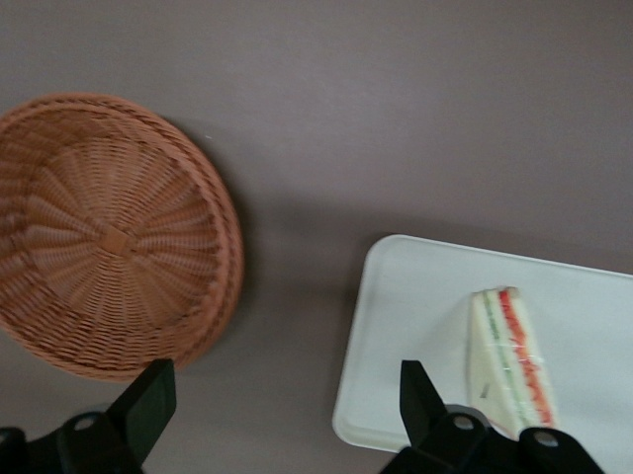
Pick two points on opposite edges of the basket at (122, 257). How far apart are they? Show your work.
True span ≈ 28.5 cm
Edges: (121, 99), (121, 380)
Span in the image = 380 − 99 = 281 px
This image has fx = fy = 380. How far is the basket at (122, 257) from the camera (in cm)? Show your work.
Distance from the camera = focal length × true span / span in the image = 380 × 28.5 / 281 = 38.5 cm
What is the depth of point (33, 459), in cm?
9.7
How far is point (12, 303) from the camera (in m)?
0.408
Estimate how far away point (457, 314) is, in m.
0.427
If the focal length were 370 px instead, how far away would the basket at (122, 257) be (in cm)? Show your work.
Distance from the camera = focal length × true span / span in the image = 370 × 28.5 / 281 = 37.5 cm
